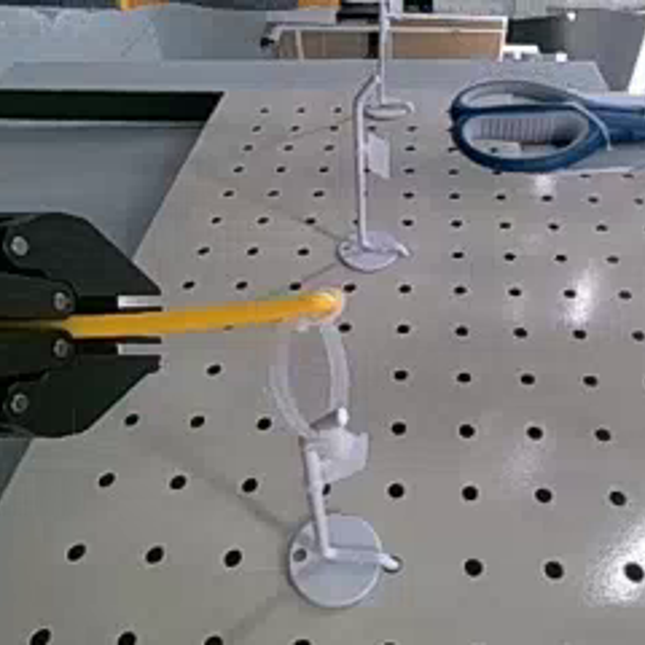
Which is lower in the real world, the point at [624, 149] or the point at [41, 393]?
The point at [624, 149].
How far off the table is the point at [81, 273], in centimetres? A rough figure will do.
Approx. 13 centimetres.
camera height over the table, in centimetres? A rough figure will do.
Approx. 21 centimetres.
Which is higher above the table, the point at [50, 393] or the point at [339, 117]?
The point at [50, 393].
